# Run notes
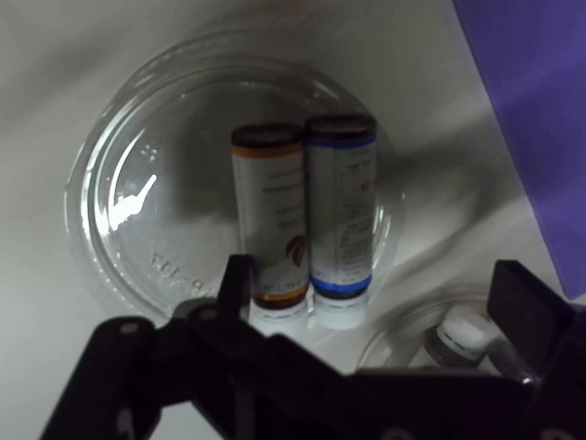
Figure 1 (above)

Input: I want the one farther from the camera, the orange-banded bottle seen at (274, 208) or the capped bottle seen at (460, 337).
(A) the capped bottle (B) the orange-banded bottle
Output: A
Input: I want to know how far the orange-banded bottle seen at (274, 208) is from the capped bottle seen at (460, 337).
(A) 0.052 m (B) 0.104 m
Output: B
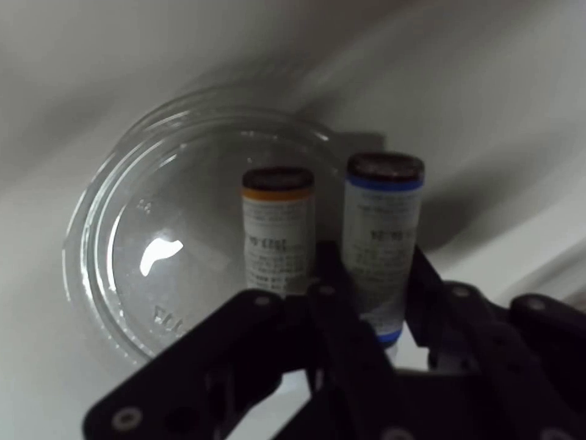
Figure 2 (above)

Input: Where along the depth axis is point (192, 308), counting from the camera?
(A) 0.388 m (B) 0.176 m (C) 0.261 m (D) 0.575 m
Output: B
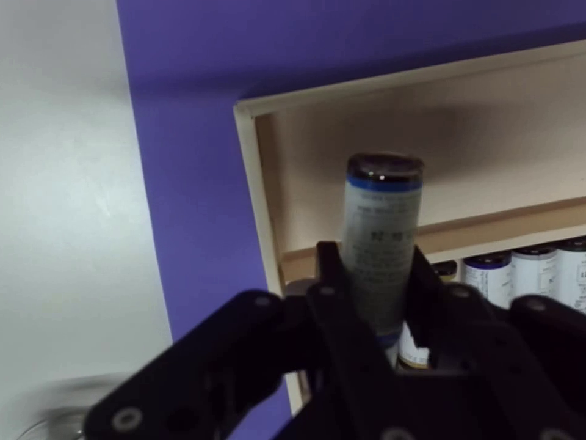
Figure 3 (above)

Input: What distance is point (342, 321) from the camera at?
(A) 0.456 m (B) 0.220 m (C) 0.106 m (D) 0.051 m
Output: C
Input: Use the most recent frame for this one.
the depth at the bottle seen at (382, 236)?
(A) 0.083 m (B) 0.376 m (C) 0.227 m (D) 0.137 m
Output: D
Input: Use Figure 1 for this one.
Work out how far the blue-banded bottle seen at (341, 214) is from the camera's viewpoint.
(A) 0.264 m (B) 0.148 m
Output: B
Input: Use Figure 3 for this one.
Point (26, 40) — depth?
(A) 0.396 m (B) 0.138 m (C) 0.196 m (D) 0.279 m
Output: C
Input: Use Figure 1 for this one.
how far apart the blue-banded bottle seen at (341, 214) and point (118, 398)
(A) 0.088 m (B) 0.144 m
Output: A
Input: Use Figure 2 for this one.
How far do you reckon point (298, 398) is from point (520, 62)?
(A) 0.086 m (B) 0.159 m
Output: B
